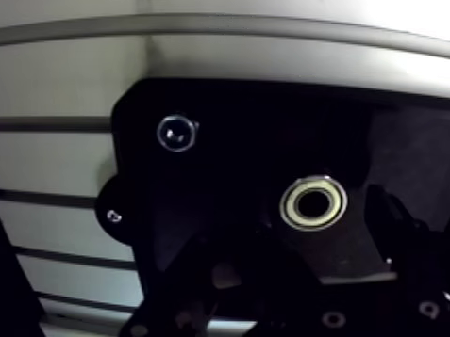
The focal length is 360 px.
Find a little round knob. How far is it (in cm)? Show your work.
Location: (176, 132)
Opposite edges: (156, 129), (195, 137)
Size in the image = √((195 - 156)² + (137 - 129)²) = 40 px
Real size ≈ 1.8 cm
Depth = focal length · real size / size in the image = 360 · 1.8 / 40 = 16.2 cm
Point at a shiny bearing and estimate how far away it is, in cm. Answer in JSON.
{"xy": [314, 203], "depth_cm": 18.1}
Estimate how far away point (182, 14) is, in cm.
14.9
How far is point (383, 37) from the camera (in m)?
0.157
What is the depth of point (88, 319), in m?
0.253
